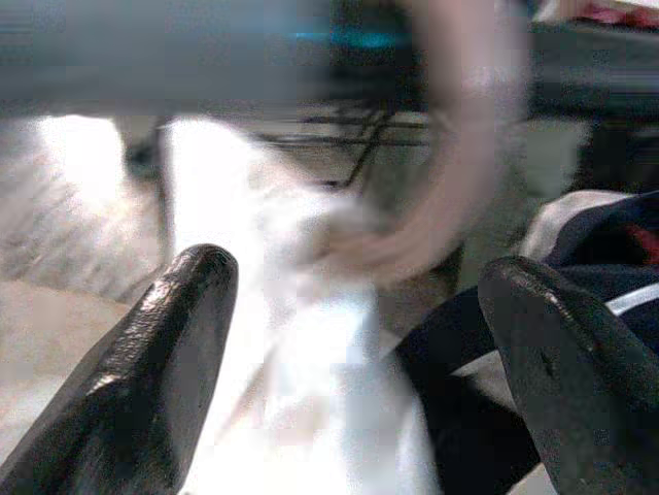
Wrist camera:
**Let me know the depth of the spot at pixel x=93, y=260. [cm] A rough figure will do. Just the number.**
101

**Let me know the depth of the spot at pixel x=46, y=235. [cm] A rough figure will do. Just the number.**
104

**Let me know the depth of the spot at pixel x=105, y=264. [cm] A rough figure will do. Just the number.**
101

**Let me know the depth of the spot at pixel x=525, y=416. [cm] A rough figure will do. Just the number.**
8

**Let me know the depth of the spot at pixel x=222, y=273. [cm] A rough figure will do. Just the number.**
9

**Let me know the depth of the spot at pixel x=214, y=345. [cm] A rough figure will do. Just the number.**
8

